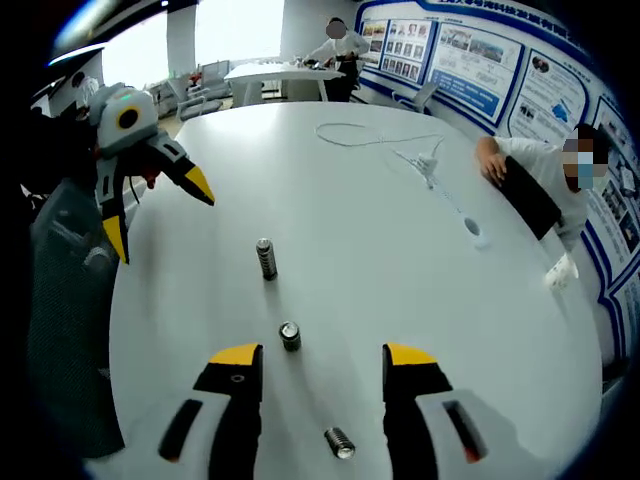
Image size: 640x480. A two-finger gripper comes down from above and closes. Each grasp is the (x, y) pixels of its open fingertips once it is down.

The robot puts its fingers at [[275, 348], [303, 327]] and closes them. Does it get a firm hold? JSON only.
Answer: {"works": true}

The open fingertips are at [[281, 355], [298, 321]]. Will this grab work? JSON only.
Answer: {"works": true}

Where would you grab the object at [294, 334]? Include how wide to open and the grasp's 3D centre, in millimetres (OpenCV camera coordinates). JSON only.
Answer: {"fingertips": [[269, 341], [310, 333]], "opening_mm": 36, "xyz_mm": [-28, 77, 165]}

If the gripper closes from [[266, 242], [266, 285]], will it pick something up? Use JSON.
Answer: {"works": true}

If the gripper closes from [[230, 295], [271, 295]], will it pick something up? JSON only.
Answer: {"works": false, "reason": "misses"}

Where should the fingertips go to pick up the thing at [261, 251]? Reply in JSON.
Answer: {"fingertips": [[249, 262], [287, 263]]}

